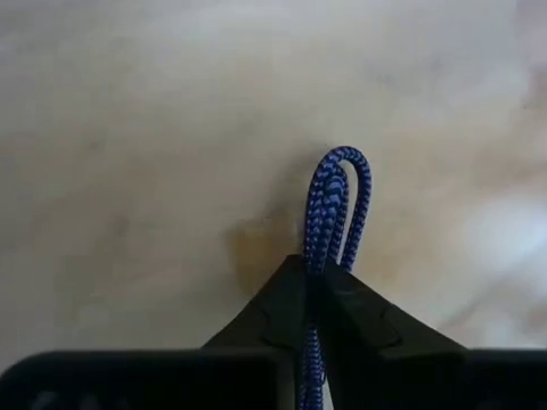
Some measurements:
Query: What's the distance from my viewpoint to the surface at x=527, y=147 (m)? Digits only.
Result: 0.153
Query: At what distance from the camera does the surface at x=72, y=107 appear (m)? Digits only.
Result: 0.072
Query: Checking: how far is the surface at x=299, y=237 from my camera right now (m)? Digits only.
Result: 0.108
